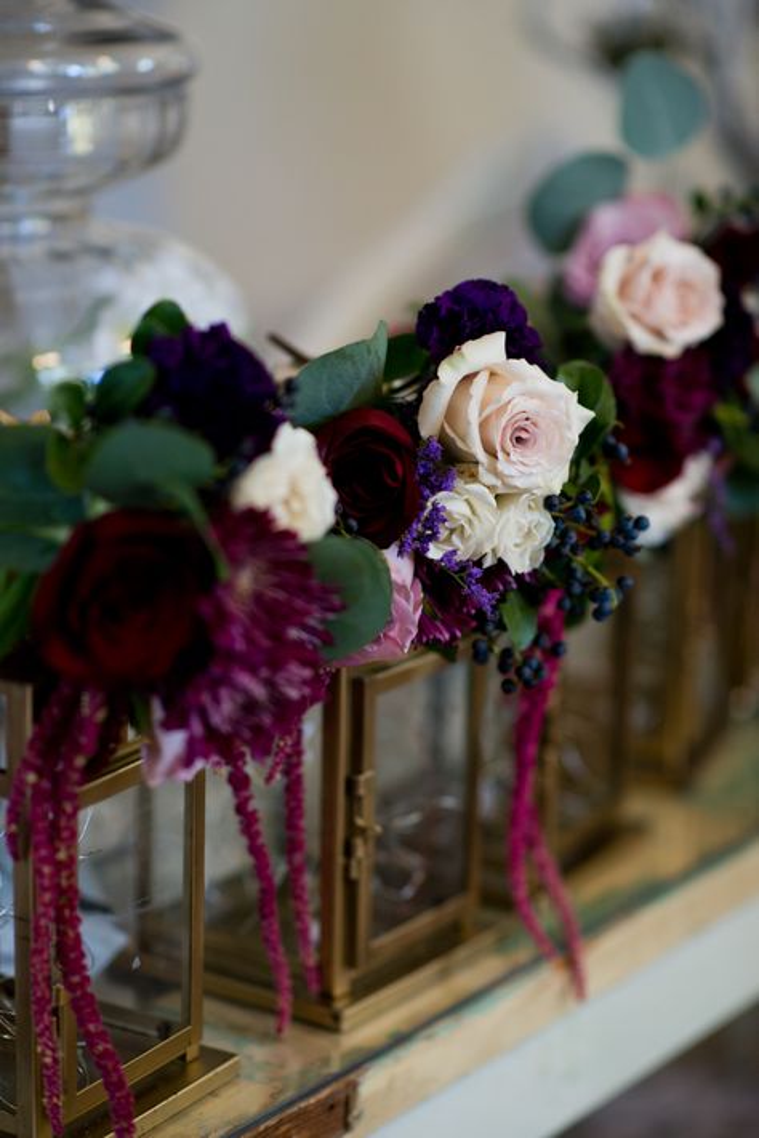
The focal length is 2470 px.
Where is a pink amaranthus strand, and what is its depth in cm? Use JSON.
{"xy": [527, 810], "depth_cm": 101.1}
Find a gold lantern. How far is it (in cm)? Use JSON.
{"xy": [373, 841], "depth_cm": 96.6}
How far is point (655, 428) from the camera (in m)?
1.048
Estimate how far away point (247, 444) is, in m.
0.775
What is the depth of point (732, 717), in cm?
135.2
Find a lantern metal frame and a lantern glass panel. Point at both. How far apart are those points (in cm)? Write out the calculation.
Lantern metal frame: pixel (351, 865), depth ≈ 95.3 cm
Lantern glass panel: pixel (420, 796), depth ≈ 102.5 cm
Gap in the image plane ≈ 3.4 cm
Depth gap = 102.5 - 95.3 = 7.2 cm
Total distance = √(gap in the image plane² + depth gap²) = √(3.4² + 7.2²) = 8.0 cm
